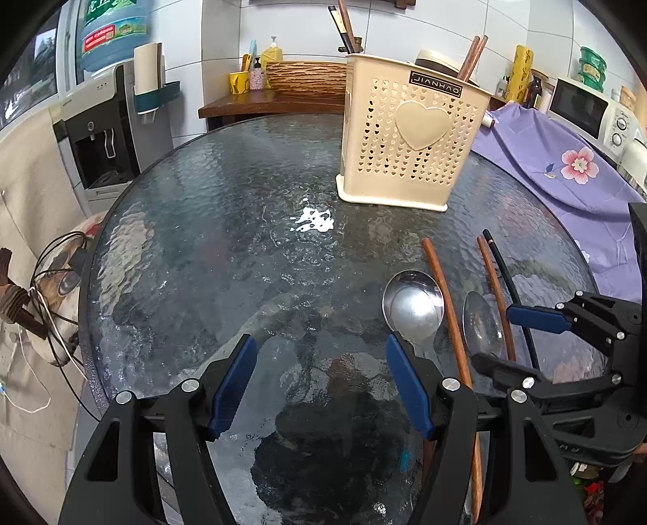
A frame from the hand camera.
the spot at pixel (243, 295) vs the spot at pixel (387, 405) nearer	spot at pixel (387, 405)
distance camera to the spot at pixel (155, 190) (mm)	264
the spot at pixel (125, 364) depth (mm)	122
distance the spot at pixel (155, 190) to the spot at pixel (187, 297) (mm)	204
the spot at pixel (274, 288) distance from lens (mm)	178
